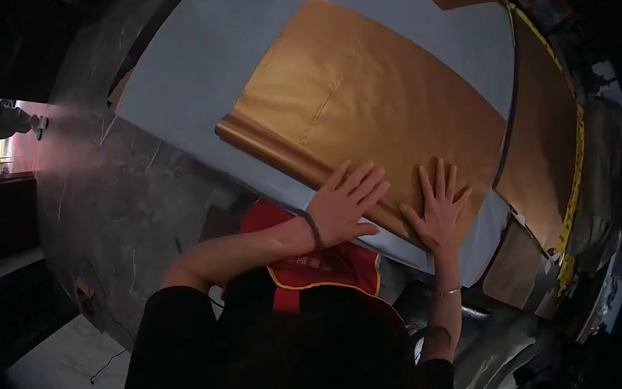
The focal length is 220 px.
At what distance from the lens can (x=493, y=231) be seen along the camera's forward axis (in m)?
0.369

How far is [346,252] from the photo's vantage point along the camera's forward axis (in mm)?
457

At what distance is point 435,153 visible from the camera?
0.349m

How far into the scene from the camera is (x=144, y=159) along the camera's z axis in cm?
83.9

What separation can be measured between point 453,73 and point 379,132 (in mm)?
221

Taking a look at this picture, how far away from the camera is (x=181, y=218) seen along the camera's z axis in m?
0.911

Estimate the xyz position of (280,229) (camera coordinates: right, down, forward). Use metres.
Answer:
(-0.041, 0.047, 0.295)

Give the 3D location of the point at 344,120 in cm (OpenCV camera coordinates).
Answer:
(5.6, -12.1, 34.6)

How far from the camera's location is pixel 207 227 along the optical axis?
1.957ft

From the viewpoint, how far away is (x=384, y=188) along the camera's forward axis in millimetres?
334

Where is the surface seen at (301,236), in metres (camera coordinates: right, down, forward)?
(-0.013, 0.056, 0.296)

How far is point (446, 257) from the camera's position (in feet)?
1.056

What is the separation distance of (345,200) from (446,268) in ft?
0.724

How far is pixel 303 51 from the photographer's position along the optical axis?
327 mm
